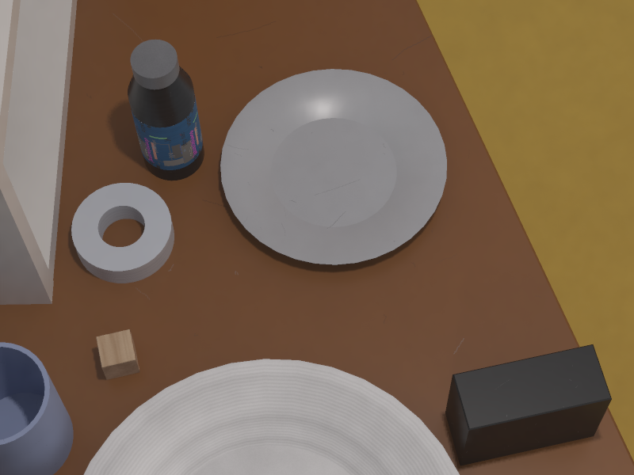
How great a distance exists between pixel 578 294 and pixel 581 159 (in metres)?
0.198

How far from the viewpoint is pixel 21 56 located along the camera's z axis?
39.67 inches

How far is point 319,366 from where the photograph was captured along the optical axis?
892mm

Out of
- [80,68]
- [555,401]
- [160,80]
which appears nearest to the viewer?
[555,401]

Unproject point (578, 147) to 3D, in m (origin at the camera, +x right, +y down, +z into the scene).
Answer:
(0.346, -0.119, 1.829)

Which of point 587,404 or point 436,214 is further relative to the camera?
point 436,214

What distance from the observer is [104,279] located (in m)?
0.941

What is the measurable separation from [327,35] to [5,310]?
12.31 inches

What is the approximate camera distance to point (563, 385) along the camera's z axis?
0.828m

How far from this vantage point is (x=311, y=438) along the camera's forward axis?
0.881 m

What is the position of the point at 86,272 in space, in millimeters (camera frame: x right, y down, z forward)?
(-157, 24, 945)

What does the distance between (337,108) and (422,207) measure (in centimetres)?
10.3

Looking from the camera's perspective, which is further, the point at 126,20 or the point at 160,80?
the point at 126,20

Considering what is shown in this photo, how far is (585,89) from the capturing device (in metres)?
1.871

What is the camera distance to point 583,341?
1702 mm

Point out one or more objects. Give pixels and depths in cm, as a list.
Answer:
- plate (334, 166): 97.5 cm
- box (526, 404): 82.3 cm

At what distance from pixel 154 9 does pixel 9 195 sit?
0.278 meters

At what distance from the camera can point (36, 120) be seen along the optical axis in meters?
0.982
